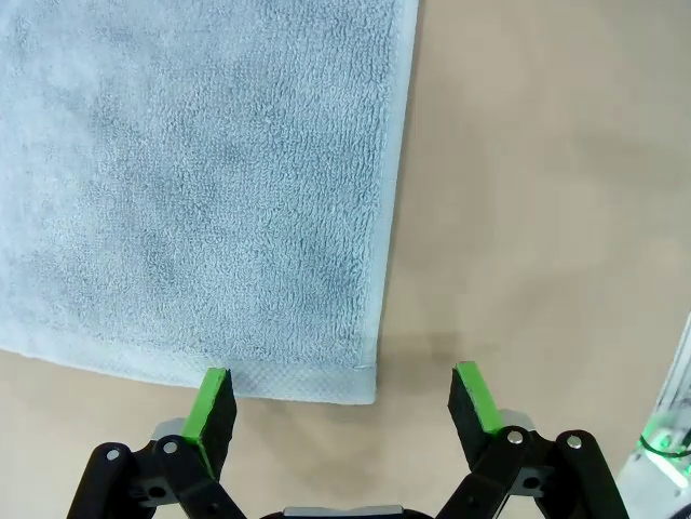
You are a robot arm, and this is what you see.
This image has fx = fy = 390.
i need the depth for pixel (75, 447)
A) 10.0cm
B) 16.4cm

B

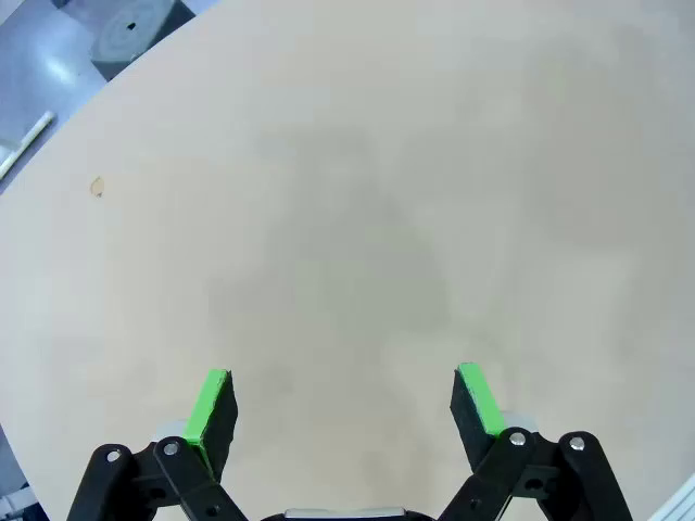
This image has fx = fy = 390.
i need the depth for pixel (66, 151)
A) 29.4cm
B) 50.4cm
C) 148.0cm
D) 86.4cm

A

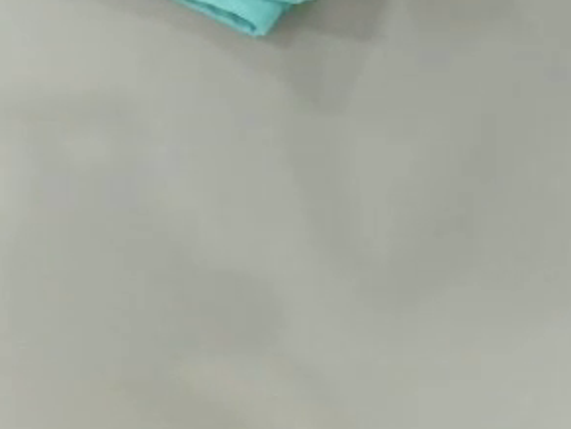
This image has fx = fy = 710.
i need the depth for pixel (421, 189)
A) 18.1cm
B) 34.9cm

B

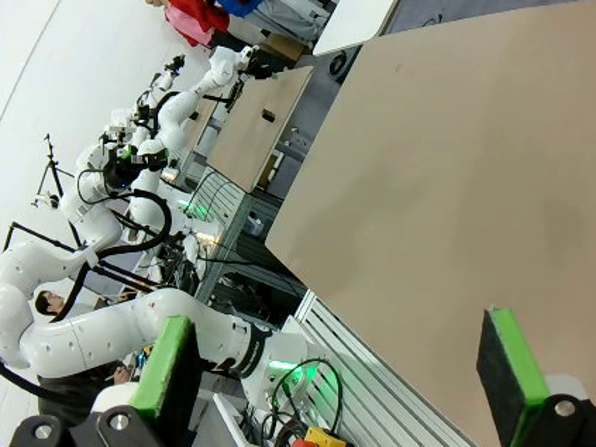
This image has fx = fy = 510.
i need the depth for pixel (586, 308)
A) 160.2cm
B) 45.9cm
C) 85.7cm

B

